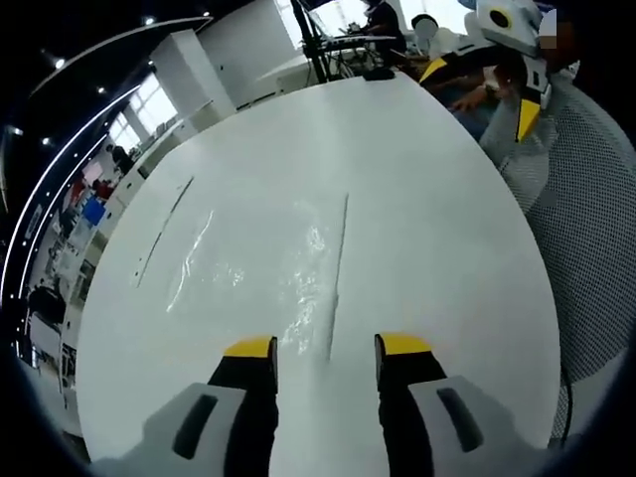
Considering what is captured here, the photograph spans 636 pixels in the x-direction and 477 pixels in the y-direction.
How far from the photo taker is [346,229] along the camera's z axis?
0.211 m

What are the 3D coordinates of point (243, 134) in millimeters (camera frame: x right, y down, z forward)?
(-223, -289, 494)

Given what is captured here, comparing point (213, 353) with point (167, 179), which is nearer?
point (213, 353)

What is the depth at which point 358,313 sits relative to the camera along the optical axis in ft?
0.527

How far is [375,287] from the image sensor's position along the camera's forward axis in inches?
6.65

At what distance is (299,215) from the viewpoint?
0.796 ft

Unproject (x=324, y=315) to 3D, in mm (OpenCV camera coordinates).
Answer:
(-1, 63, 168)

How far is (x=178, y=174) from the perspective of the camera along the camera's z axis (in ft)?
1.731

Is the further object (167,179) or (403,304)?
(167,179)

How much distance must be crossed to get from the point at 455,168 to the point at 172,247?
45.1cm

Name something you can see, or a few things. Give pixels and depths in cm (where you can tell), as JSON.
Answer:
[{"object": "clear zip bag", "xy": [264, 262]}, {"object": "tabletop", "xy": [426, 198], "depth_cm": 20.3}]

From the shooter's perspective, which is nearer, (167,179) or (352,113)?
(352,113)

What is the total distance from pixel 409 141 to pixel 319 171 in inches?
5.59

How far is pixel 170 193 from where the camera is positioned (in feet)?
1.499

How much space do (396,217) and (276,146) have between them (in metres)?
0.285

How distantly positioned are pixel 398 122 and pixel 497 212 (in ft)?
0.752

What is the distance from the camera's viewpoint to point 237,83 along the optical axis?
329.3cm

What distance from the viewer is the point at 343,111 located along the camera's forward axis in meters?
0.389
